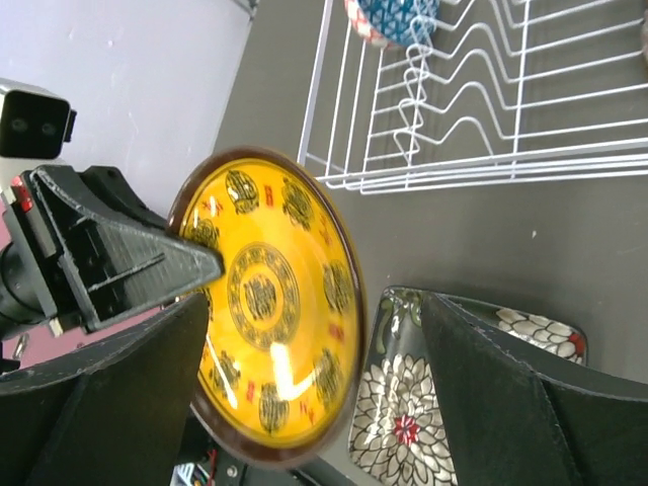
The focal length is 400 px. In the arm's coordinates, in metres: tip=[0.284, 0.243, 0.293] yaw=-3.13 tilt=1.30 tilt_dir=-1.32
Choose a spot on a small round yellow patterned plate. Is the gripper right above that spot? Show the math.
Small round yellow patterned plate: pixel (279, 370)
Where the gripper would land: (339, 306)
Offset right in the picture ≈ -0.048 m
Offset up in the picture ≈ -0.023 m
Picture right, in the arm's axes = (cos(yaw), sin(yaw)) = (cos(-3.13), sin(-3.13)) = (-1.000, -0.012)
Picture up, in the arm's axes = (-sin(yaw), cos(yaw)) = (0.012, -1.000)
Move = offset right × picture right + offset up × picture up = -0.048 × (-1.000, -0.012) + (-0.023) × (0.012, -1.000) = (0.048, 0.024) m
Target = tip + move = (0.284, 0.243) + (0.048, 0.024) = (0.332, 0.267) m
Distance to move = √(0.048² + 0.024²) = 0.054 m
Lined up (within 0.02 m)? 0.054 ≥ 0.02, so no
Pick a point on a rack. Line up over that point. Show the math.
Rack: pixel (522, 90)
Where the gripper would land: (339, 306)
Offset right in the picture ≈ 0.049 m
Offset up in the picture ≈ 0.244 m
Picture right, in the arm's axes = (cos(yaw), sin(yaw)) = (cos(-3.13), sin(-3.13)) = (-1.000, -0.012)
Picture up, in the arm's axes = (-sin(yaw), cos(yaw)) = (0.012, -1.000)
Move = offset right × picture right + offset up × picture up = 0.049 × (-1.000, -0.012) + 0.244 × (0.012, -1.000) = (-0.046, -0.245) m
Target = tip + move = (0.284, 0.243) + (-0.046, -0.245) = (0.238, -0.002) m
Distance to move = √((-0.046)² + (-0.245)²) = 0.249 m
Lined up before moving (within 0.02 m)? 0.249 ≥ 0.02, so no
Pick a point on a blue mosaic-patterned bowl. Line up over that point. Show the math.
Blue mosaic-patterned bowl: pixel (390, 17)
Where the gripper would land: (339, 306)
Offset right in the picture ≈ -0.048 m (measured parallel to the ground, though from here the point appears right of the landing spot)
Offset up in the picture ≈ 0.336 m
Picture right, in the arm's axes = (cos(yaw), sin(yaw)) = (cos(-3.13), sin(-3.13)) = (-1.000, -0.012)
Picture up, in the arm's axes = (-sin(yaw), cos(yaw)) = (0.012, -1.000)
Move = offset right × picture right + offset up × picture up = -0.048 × (-1.000, -0.012) + 0.336 × (0.012, -1.000) = (0.052, -0.335) m
Target = tip + move = (0.284, 0.243) + (0.052, -0.335) = (0.336, -0.092) m
Distance to move = √(0.052² + (-0.335)²) = 0.339 m
Lined up before moving (within 0.02 m)? 0.339 ≥ 0.02, so no
